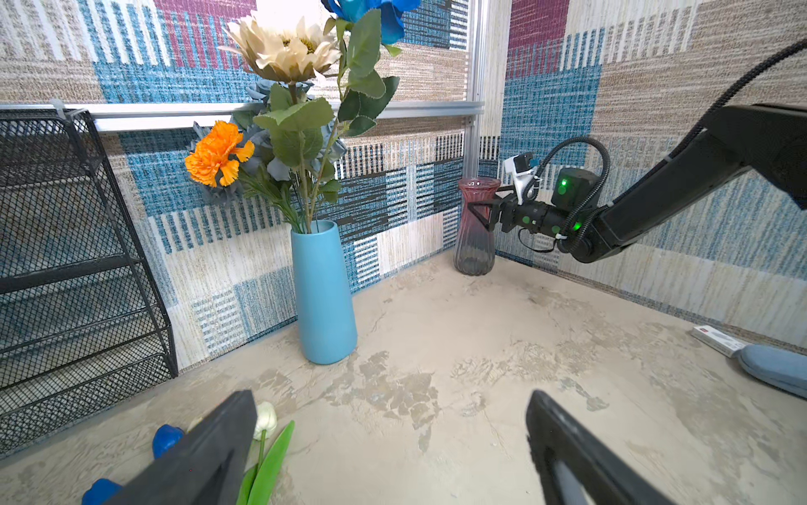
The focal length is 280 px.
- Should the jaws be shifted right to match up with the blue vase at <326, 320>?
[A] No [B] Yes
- A
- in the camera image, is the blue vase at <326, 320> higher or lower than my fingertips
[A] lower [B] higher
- B
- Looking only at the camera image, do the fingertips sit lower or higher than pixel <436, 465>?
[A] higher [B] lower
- A
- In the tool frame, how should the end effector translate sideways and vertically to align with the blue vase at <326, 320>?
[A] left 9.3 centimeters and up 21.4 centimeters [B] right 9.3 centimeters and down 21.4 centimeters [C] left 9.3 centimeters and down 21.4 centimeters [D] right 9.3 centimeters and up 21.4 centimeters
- C
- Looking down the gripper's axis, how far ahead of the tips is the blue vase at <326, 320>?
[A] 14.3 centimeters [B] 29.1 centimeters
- B
